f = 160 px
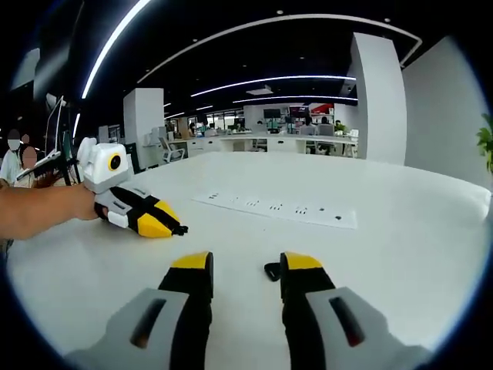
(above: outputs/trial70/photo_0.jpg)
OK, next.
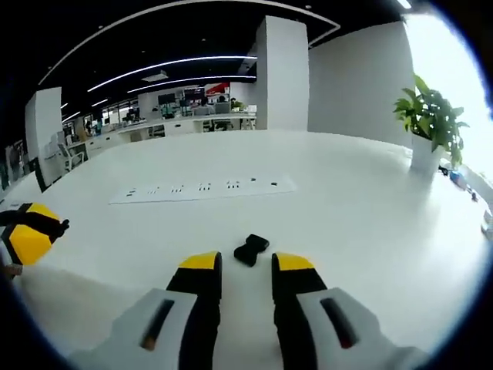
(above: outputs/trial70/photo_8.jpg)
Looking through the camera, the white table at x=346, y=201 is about 8.4 inches away.
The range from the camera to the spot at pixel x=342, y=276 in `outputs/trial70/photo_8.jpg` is 4.2 inches.
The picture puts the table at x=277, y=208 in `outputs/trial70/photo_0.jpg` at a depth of 11.0 inches.
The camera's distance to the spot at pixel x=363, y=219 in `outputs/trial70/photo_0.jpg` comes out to 8.3 inches.
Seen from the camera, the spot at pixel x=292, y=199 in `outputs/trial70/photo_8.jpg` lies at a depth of 8.9 inches.
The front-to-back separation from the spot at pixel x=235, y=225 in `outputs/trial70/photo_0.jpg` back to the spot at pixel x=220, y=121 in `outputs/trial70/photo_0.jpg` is 187.3 inches.
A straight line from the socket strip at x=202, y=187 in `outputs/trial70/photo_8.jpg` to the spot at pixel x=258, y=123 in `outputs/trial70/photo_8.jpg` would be 95.0 inches long.
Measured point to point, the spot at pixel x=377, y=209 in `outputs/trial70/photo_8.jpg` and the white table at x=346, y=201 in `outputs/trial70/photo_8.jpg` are 2.2 inches apart.
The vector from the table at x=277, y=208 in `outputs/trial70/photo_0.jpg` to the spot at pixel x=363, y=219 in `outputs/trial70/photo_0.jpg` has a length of 6.1 inches.
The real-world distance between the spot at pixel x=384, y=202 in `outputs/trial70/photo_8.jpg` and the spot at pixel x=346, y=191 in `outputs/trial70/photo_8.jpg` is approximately 3.1 inches.
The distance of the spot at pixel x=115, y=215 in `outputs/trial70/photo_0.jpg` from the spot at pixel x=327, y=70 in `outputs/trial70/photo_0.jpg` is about 184.2 inches.
